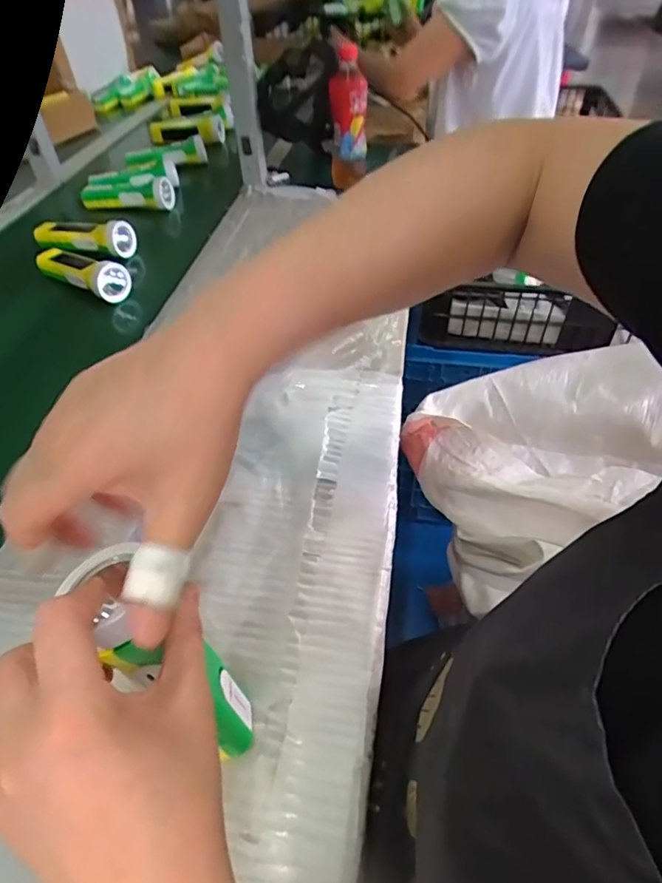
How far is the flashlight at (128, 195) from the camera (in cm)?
92.7
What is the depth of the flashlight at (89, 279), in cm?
74.7
